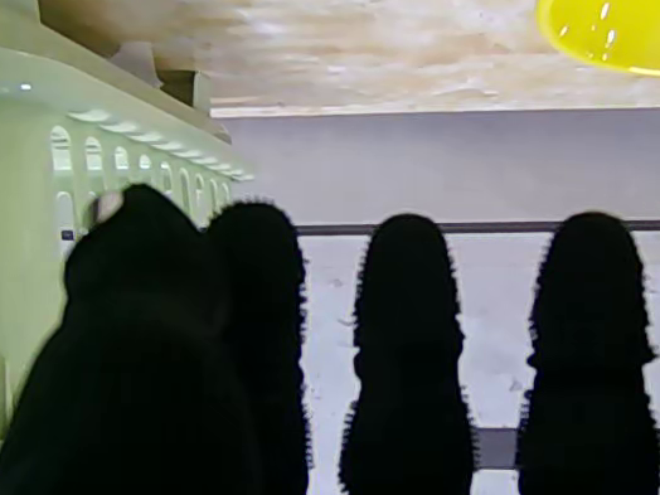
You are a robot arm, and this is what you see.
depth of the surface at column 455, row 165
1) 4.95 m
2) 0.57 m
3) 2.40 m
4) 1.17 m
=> 2
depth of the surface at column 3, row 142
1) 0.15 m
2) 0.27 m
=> 2
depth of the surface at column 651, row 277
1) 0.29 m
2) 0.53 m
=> 2
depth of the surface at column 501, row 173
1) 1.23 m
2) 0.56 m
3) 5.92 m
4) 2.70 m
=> 2
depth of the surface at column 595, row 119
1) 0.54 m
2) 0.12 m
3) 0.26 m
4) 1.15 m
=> 1
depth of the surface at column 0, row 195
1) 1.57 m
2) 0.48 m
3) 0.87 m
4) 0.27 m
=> 4
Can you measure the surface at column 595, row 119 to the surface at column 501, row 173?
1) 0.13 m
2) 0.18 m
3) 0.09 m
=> 3
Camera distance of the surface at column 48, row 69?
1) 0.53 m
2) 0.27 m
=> 2
